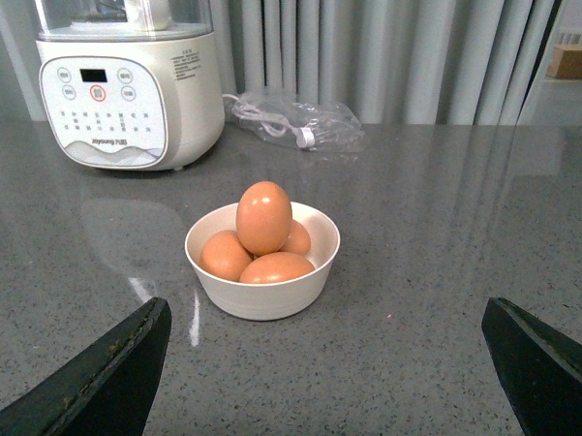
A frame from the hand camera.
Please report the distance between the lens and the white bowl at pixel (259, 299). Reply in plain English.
That's 258 millimetres.
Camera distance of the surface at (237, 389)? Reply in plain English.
Looks like 232 millimetres.
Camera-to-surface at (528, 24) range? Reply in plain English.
I'd say 638 millimetres.
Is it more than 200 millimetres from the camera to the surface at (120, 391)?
no
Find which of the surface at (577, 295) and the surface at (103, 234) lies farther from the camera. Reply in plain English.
That would be the surface at (103, 234).
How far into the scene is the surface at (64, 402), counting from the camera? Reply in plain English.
64 millimetres from the camera.
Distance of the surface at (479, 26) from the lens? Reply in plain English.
Around 641 millimetres.
